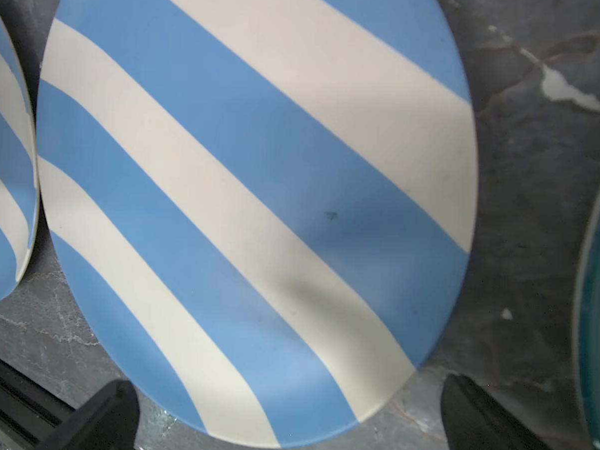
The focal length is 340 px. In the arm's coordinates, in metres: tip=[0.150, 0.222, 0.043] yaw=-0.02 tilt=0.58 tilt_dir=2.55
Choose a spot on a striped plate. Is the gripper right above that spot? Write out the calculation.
Striped plate: at (257, 136)
Spot straight below the gripper: (327, 336)
Error right in the picture ≈ -0.029 m
Error up in the picture ≈ 0.067 m
Picture right, in the arm's axes = (cos(yaw), sin(yaw)) = (cos(-0.02), sin(-0.02)) = (1.000, -0.020)
Picture up, in the arm's axes = (-sin(yaw), cos(yaw)) = (0.020, 1.000)
Move = error right · picture right + error up · picture up = -0.029 · (1.000, -0.020) + 0.067 · (0.020, 1.000) = (-0.028, 0.068) m
Target = tip + move = (0.150, 0.222) + (-0.028, 0.068) = (0.122, 0.290) m
Distance to move = √((-0.028)² + 0.068²) = 0.074 m
Lined up (within 0.02 m)? 0.074 ≥ 0.02, so no
